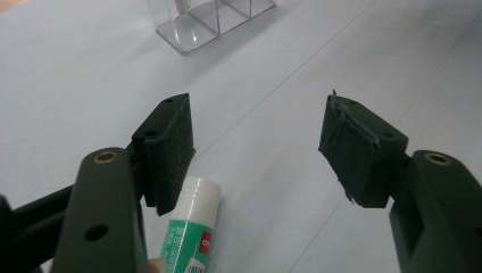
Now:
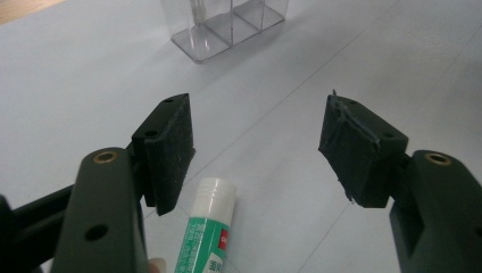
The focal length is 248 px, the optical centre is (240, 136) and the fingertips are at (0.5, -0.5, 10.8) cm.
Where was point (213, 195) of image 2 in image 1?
[195, 196]
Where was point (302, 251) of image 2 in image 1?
[292, 252]
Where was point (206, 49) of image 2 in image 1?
[192, 40]
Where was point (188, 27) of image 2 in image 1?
[170, 19]
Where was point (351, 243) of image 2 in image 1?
[344, 243]
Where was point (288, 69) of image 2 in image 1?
[278, 58]
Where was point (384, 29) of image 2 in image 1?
[382, 11]
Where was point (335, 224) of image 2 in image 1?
[328, 223]
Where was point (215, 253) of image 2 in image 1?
[195, 258]
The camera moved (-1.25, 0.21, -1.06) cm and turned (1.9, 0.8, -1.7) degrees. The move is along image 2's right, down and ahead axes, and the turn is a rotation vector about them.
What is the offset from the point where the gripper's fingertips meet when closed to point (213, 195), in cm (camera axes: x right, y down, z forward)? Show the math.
Same point in image 1: (195, 196)
Lens distortion: small
With the camera's turn undone = (195, 196) rotated by (-1.9, -0.8, 1.7) degrees = (189, 204)
Parallax in x = 189 - 213 = -24 px
Pixels from centre = 189 - 240 = -51 px
Depth = (focal length * move right - pixels from centre * move ahead) / parallax = (248 * (-1.25) - (-51) * (-1.06)) / (-24) = (-310 - 54.06) / (-24) = -364.06 / (-24) = 15.2 cm
Right of the camera = (x - centre x) * depth / focal length = (213 - 240) * 15.2 / 248 = -1.7 cm
Down from the camera = (y - centre y) * depth / focal length = (195 - 136) * 15.2 / 248 = 3.6 cm
Offset = (right, down, depth) - fingertips = (-1.7, 3.6, 15.2) - (0.5, -0.5, 10.8) = (-2.2, 4.1, 4.4) cm
Between the fingers? no
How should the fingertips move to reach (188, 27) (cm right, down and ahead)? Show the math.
Same point in image 1: (170, 19)
Lens distortion: small
With the camera's turn undone = (170, 19) rotated by (-1.9, -0.8, 1.7) degrees = (171, 26)
Parallax in x = 171 - 188 = -17 px
Pixels from centre = 171 - 240 = -69 px
Depth = (focal length * move right - pixels from centre * move ahead) / parallax = (248 * (-1.25) - (-69) * (-1.06)) / (-17) = (-310 - 73.14) / (-17) = -383.14 / (-17) = 22.5 cm
Right of the camera = (x - centre x) * depth / focal length = (188 - 240) * 22.5 / 248 = -4.7 cm
Down from the camera = (y - centre y) * depth / focal length = (27 - 136) * 22.5 / 248 = -9.9 cm
Offset = (right, down, depth) - fingertips = (-4.7, -9.9, 22.5) - (0.5, -0.5, 10.8) = (-5.2, -9.4, 11.7) cm
Between the fingers? no
